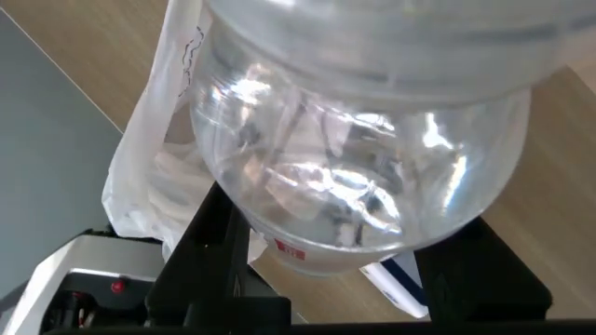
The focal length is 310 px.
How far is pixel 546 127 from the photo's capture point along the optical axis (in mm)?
392

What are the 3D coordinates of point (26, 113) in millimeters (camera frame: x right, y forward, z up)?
(-784, 872, 154)

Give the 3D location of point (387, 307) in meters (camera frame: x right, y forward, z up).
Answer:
(0.104, 0.348, -0.163)

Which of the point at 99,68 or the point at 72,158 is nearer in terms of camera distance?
the point at 99,68

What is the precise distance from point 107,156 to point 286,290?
824 mm

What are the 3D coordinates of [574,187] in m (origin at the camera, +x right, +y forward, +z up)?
(0.362, 0.394, -0.028)

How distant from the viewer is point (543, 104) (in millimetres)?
392

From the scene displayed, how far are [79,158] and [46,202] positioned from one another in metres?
0.16

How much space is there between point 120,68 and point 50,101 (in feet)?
2.53

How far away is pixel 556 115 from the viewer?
0.39 meters

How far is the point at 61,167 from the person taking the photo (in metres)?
0.89

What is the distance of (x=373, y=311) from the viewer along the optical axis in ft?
1.14

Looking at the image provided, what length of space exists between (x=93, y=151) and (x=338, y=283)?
0.88m

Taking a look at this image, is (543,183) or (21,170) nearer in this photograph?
(543,183)

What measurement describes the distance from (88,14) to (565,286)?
0.65 m

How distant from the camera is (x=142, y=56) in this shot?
330mm

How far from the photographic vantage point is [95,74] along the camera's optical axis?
1.056ft

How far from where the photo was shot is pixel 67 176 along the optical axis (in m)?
0.89

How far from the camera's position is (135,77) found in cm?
32.8

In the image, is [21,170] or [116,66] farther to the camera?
[21,170]

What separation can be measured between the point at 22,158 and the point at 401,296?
3.500 feet
